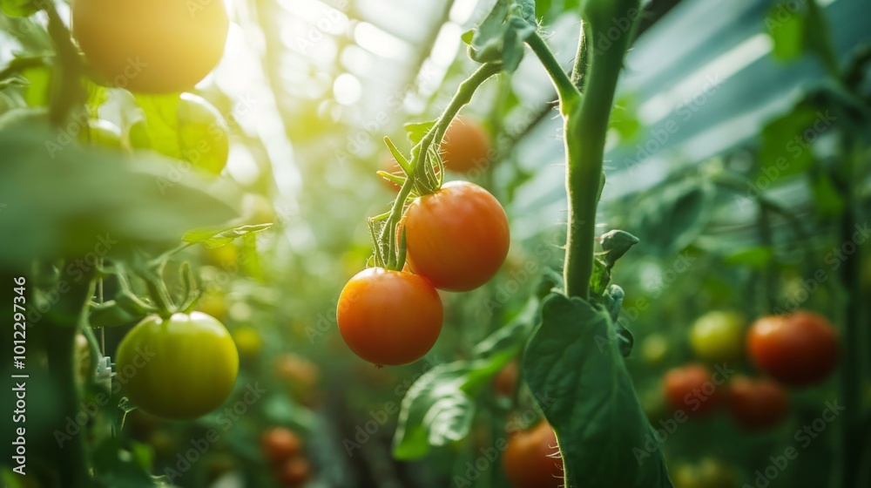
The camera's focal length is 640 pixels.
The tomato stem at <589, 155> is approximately 1.9 centimeters in width.
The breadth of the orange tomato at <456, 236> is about 5.7 centimeters.
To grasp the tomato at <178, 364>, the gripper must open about 6.7 centimeters.
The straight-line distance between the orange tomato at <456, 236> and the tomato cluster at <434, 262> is 2.2 centimeters.
